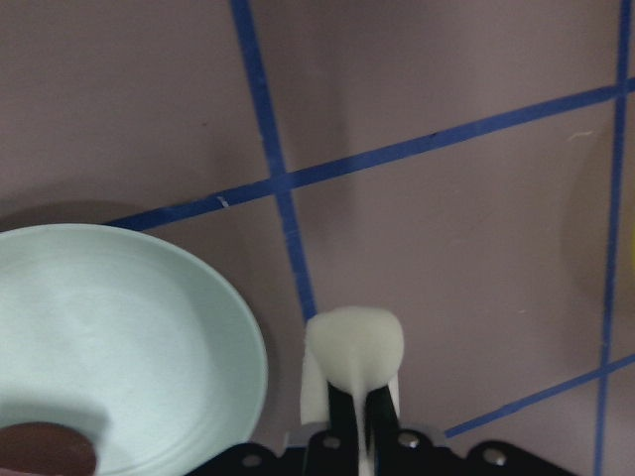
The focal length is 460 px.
Operator: How far would I have to move to get from the spot at x=98, y=416 to the spot at x=380, y=337 in a straight line?
(A) 606 mm (B) 225 mm (C) 137 mm (D) 369 mm
Robot: B
Operator: From the camera, how far is the spot at x=450, y=299?
(A) 232 mm (B) 347 mm (C) 155 mm (D) 519 mm
Robot: B
Operator: Range to the spot at x=552, y=405?
(A) 943 mm (B) 1417 mm (C) 628 mm (D) 418 mm
Robot: D
Operator: Please estimate how far the spot at x=521, y=169 lies from the spot at x=552, y=405.
(A) 232 mm (B) 137 mm
Robot: A
Operator: In terms of depth, which comes first from the camera: the spot at x=98, y=416 or the spot at x=380, y=337?
(A) the spot at x=380, y=337 (B) the spot at x=98, y=416
Robot: A
Operator: Along the camera's depth axis, how much farther is the spot at x=259, y=422 than the spot at x=147, y=187?
(A) 382 mm (B) 72 mm (C) 219 mm (D) 126 mm
Robot: B
